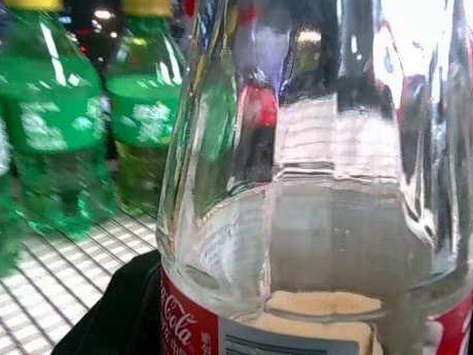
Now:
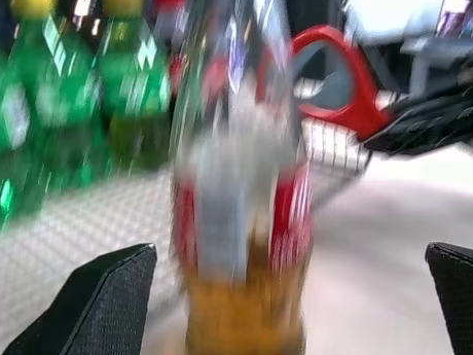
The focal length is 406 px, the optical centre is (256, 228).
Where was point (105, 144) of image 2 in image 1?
[110, 176]
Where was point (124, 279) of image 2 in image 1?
on the gripper
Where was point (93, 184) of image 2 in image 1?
[90, 223]
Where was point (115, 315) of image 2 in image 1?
on the gripper
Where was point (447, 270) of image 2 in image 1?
on the gripper
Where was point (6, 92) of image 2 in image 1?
out of view
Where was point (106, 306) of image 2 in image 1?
on the gripper
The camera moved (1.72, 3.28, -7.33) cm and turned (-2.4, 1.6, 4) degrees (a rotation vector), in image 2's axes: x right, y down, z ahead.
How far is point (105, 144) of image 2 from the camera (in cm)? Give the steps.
Same point in image 1: (110, 176)
Lens distortion: small
Without the rotation = (110, 176) rotated by (2.4, -1.6, -4) degrees = (92, 169)
Shift in y = 169 − 144 = 25 px
Pixels from centre = 169 − 228 = -59 px
Depth = (focal length × move down − pixels from centre × move ahead) / shift = (406 × 3.28 − (-59) × (-7.33)) / 25 = (1331.68 − 432.47) / 25 = 899.21 / 25 = 36.0 cm
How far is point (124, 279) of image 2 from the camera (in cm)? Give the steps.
Same point in image 1: it moves with the camera, so can't triangulate
Estimated depth ≈ 8.0 cm
